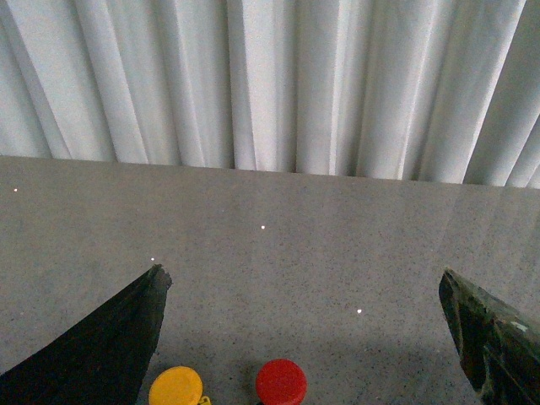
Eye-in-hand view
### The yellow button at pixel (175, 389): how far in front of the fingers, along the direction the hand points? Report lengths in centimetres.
Approx. 6.5 centimetres.

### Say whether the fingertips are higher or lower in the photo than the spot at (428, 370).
The fingertips are higher in the photo.

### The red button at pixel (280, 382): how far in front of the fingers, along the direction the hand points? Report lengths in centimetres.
Approx. 7.1 centimetres.

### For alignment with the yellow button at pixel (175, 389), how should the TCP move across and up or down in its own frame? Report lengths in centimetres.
Go 7.6 centimetres to the left and 16.3 centimetres down.

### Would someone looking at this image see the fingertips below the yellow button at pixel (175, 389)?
No.

